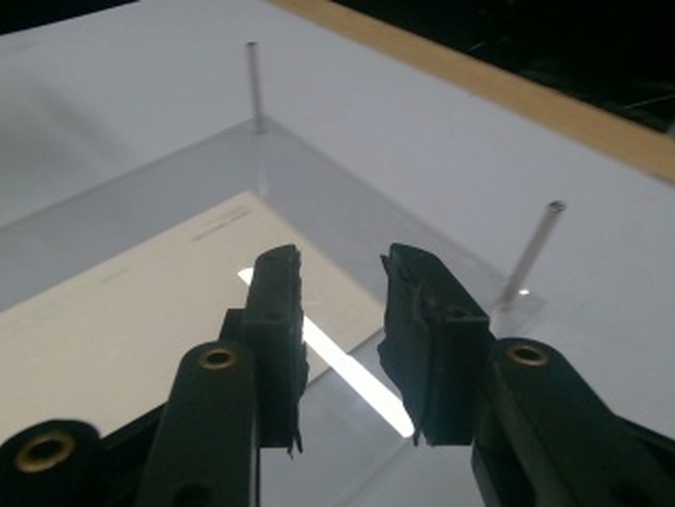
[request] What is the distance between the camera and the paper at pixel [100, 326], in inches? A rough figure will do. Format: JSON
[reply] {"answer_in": 9}
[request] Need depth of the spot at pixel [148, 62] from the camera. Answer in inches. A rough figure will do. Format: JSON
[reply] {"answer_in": 17}
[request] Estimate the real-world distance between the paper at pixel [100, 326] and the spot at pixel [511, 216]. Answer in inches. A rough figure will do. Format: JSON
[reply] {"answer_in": 10}
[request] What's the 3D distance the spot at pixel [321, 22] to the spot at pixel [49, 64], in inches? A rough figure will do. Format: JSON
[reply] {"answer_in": 12}
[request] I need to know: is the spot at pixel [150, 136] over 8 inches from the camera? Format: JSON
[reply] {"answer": true}
